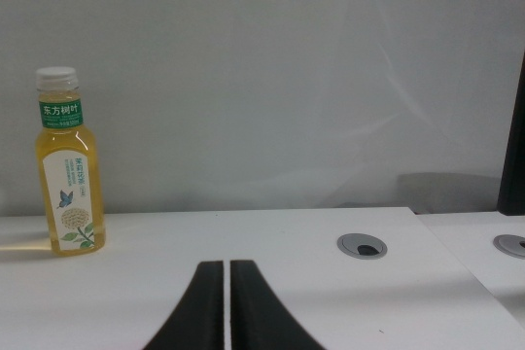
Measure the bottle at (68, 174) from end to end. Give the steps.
True size: about 21.2 cm
Edges: (55, 67), (79, 254)
Size in the image = sqrt((79 - 55)^2 + (254 - 67)^2) = 189 px
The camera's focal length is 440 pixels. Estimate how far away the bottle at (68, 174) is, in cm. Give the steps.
Depth = focal length * true size / size in the image = 440 * 21.2 / 189 = 49.4 cm
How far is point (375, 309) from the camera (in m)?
0.428
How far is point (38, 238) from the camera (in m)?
0.557
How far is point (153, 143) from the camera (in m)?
0.599
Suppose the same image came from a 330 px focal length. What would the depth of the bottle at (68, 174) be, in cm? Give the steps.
Depth = focal length * true size / size in the image = 330 * 21.2 / 189 = 37.0 cm
